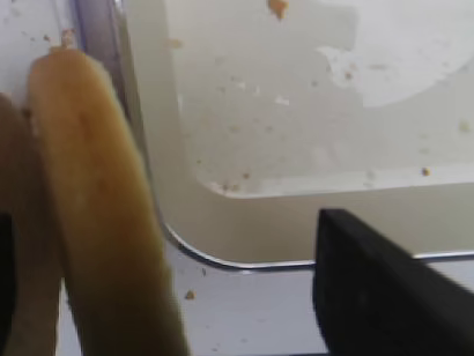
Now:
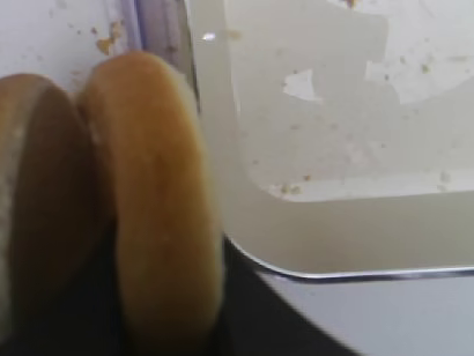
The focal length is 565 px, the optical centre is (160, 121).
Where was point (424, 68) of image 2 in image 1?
[348, 76]
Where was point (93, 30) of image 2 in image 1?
[45, 37]
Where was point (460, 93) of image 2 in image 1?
[382, 98]
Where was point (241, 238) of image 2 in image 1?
[181, 231]
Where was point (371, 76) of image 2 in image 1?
[303, 83]
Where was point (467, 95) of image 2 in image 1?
[388, 100]
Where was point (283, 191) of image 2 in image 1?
[225, 188]
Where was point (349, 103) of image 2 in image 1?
[282, 107]
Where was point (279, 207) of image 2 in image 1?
[220, 203]
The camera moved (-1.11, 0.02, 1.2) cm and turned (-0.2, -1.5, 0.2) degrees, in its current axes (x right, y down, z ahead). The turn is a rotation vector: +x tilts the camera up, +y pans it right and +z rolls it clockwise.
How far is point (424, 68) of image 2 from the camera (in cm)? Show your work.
Match in image 1: (348, 76)
Lens distortion: small
Without the rotation = (348, 76) rotated by (0.2, 1.5, -0.2) degrees = (364, 73)
Disparity in x = 364 - 424 = -60 px
Pixels from centre = 364 - 160 = 204 px
Depth = (focal length * move right - pixels from centre * move ahead) / disparity = (565 * (-1.11) - 204 * 1.2) / (-60) = (-627.15 - 244.8) / (-60) = -871.95 / (-60) = 14.5 cm
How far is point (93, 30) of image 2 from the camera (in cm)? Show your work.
Match in image 1: (45, 37)
Lens distortion: small
Without the rotation = (45, 37) rotated by (0.2, 1.5, -0.2) degrees = (60, 36)
Disparity in x = 60 - 93 = -33 px
Pixels from centre = 60 - 160 = -100 px
Depth = (focal length * move right - pixels from centre * move ahead) / disparity = (565 * (-1.11) - (-100) * 1.2) / (-33) = (-627.15 - (-120)) / (-33) = -507.15 / (-33) = 15.4 cm
